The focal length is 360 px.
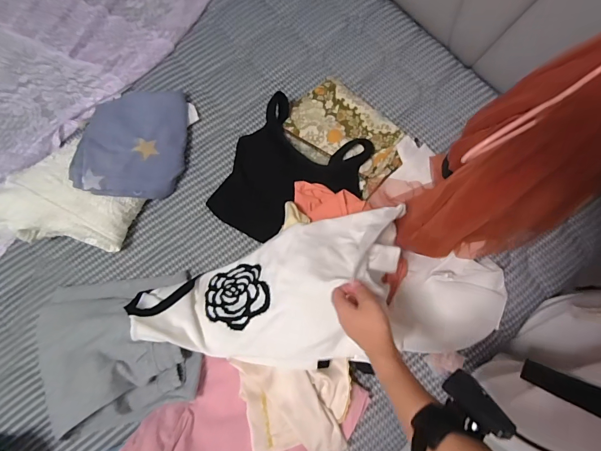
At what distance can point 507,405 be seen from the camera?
55.9cm

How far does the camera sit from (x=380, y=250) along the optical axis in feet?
1.983

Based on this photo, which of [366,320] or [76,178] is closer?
[366,320]

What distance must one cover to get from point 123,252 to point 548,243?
879 millimetres

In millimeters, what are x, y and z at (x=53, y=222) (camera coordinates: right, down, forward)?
(-470, -5, 679)

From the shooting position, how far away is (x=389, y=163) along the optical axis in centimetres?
74.4

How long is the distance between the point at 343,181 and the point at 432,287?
0.276m

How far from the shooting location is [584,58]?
0.394 metres

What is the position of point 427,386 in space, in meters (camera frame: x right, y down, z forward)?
(0.235, 0.297, 0.659)

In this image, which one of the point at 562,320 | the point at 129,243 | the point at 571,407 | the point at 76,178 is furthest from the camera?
the point at 129,243

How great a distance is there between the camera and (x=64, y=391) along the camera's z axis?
0.661m

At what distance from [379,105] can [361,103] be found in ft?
0.197

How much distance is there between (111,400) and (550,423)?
0.680 m

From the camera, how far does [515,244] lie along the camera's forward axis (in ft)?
2.254

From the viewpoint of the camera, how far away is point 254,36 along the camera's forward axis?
859mm

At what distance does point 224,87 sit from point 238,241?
36.9 centimetres

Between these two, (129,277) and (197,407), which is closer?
(197,407)

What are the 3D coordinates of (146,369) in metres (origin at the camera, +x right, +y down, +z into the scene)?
(-0.284, 0.266, 0.661)

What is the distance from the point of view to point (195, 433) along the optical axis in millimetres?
630

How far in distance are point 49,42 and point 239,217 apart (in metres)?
0.637

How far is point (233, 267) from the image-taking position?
2.340 feet

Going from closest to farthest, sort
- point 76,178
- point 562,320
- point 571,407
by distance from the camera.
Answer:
1. point 571,407
2. point 562,320
3. point 76,178

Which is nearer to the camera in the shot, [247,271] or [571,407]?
[571,407]
